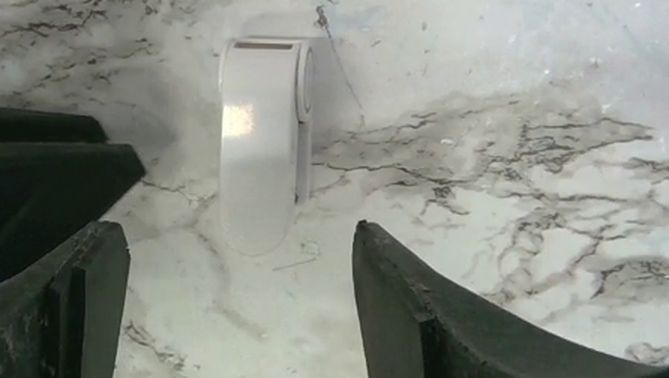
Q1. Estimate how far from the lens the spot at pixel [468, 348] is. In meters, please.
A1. About 0.078 m.

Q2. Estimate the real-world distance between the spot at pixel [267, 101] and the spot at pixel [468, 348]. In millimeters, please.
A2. Looks like 129 mm.

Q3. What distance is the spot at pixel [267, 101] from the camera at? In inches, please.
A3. I'd say 7.6 in.

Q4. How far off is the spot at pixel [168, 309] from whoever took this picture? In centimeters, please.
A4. The spot at pixel [168, 309] sits about 26.1 cm away.

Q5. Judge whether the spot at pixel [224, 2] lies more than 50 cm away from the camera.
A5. No

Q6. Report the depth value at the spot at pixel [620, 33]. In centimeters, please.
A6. Roughly 20.7 cm from the viewpoint.

